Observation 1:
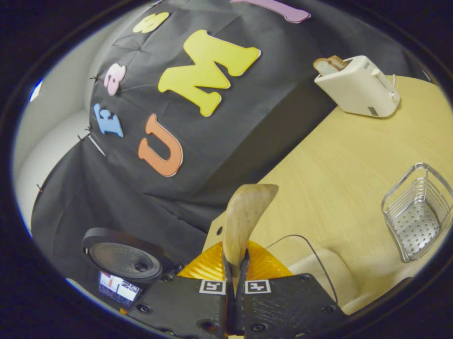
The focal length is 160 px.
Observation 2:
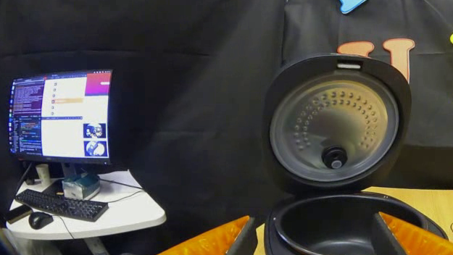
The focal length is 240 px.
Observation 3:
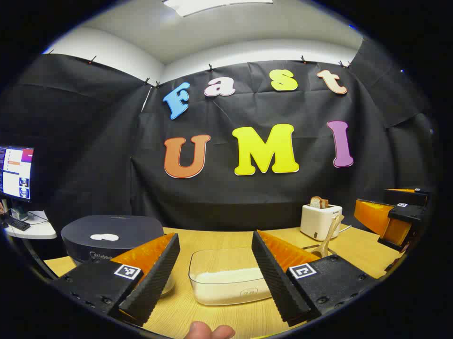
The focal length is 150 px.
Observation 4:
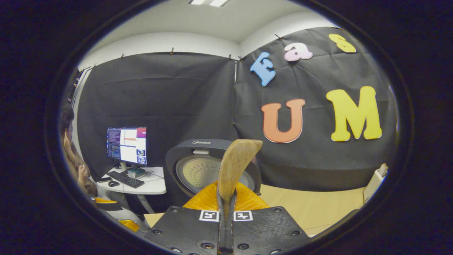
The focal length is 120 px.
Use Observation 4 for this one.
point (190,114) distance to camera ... 1.074 m
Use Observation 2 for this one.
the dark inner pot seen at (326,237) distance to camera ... 0.313 m
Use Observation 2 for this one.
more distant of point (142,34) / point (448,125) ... point (142,34)
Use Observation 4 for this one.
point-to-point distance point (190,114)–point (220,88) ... 0.463 m
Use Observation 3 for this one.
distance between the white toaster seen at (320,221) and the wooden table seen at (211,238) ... 0.479 m
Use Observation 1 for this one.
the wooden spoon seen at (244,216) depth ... 0.095 m
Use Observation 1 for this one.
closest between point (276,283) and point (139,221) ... point (276,283)
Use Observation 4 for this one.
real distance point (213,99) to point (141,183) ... 1.075 m
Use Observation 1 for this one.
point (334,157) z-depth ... 0.336 m
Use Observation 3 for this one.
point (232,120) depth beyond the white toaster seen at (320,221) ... 0.316 m
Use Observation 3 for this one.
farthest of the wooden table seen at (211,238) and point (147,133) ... point (147,133)
